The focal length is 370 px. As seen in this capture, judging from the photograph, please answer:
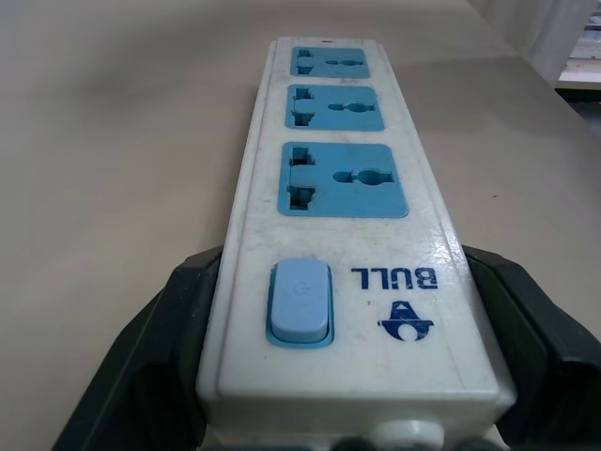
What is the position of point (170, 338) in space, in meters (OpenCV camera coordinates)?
(-0.022, 0.019, 0.062)

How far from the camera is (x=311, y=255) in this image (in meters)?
0.082

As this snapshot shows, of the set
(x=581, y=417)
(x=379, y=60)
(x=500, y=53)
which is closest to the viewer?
(x=581, y=417)

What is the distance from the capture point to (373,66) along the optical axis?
16.1 centimetres

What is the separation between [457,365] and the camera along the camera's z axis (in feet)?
0.212

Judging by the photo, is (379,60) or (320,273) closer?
(320,273)

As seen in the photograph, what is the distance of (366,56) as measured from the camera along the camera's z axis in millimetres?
168

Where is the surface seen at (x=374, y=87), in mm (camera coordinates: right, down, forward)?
(29, -54, 144)

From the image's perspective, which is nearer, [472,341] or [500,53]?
[472,341]

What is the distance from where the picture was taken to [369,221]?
9.0 cm

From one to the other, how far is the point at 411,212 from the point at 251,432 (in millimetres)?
61

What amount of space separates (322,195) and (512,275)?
0.153ft

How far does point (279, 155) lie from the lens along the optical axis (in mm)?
110

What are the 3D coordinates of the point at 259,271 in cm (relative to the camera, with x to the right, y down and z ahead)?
(-0.9, 0.9, 7.8)

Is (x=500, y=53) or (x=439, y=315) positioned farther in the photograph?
(x=500, y=53)

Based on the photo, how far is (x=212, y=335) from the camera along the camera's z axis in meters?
0.069

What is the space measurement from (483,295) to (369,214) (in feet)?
0.102

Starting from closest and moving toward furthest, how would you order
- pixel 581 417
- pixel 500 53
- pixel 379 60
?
pixel 581 417 < pixel 379 60 < pixel 500 53

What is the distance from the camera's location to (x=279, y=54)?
0.562 ft

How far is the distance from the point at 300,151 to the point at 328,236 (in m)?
0.038

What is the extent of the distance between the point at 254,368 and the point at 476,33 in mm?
293

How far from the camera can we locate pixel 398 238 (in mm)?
86
